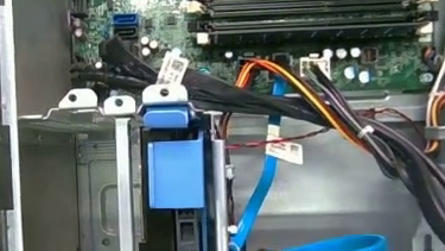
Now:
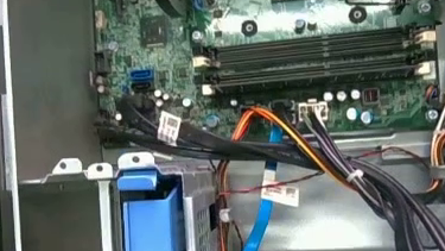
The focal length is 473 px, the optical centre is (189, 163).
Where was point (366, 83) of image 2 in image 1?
[364, 42]
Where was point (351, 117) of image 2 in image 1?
[349, 76]
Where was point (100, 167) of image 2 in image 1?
[119, 100]
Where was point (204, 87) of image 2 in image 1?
[199, 35]
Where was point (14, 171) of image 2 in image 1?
[13, 102]
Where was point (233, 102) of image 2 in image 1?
[227, 55]
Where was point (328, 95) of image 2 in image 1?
[327, 52]
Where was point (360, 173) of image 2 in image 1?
[370, 129]
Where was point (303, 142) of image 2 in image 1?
[313, 95]
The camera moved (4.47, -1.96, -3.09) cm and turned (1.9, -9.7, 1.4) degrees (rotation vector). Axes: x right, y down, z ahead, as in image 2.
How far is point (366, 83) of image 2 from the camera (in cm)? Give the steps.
Match in image 1: (364, 42)
Lens distortion: small
Corrected for the turn = (364, 42) rotated by (-1.9, 9.7, -1.4) degrees = (457, 44)
Disparity in x = 457 - 366 = 91 px
Pixels from centre = 457 - 189 = 268 px
Depth = (focal length * move right - pixels from centre * move ahead) / disparity = (473 * 4.47 - 268 * (-3.09)) / 91 = (2114.31 - (-828.12)) / 91 = 2942.43 / 91 = 32.3 cm
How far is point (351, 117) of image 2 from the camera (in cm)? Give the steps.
Match in image 1: (349, 76)
Lens distortion: small
Corrected for the turn = (349, 76) rotated by (-1.9, 9.7, -1.4) degrees = (441, 81)
Disparity in x = 441 - 351 = 90 px
Pixels from centre = 441 - 189 = 252 px
Depth = (focal length * move right - pixels from centre * move ahead) / disparity = (473 * 4.47 - 252 * (-3.09)) / 90 = (2114.31 - (-778.68)) / 90 = 2892.99 / 90 = 32.1 cm
